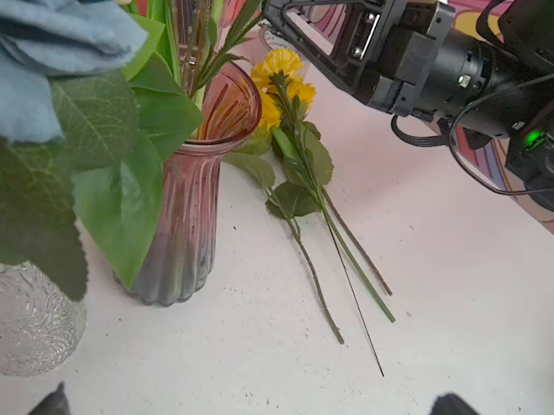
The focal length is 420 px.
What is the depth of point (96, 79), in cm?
11.5
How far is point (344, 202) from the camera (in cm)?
55.1
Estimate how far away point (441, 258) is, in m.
0.536
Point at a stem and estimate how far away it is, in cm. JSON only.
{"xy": [326, 190], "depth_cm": 55.8}
